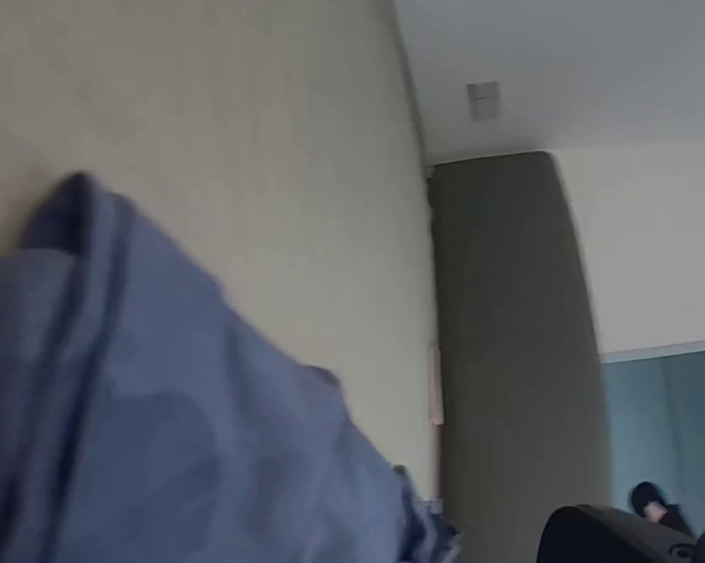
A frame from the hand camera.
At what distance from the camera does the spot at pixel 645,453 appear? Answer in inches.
134.2 inches

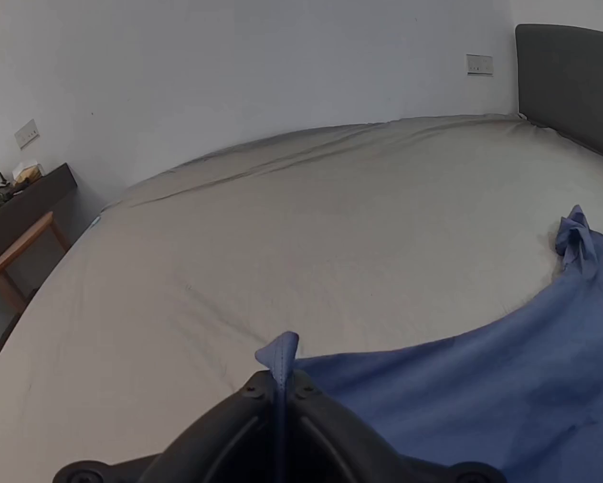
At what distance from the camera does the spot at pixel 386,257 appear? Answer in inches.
15.6 inches

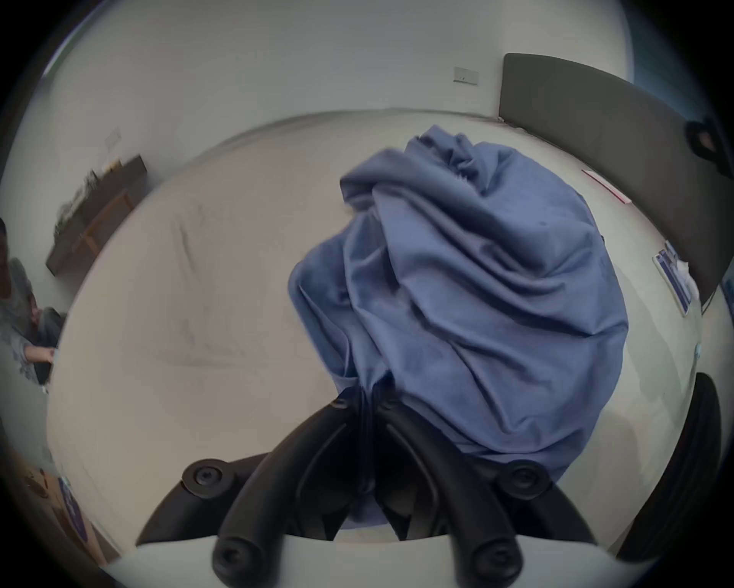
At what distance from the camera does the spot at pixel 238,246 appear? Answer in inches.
8.8 inches

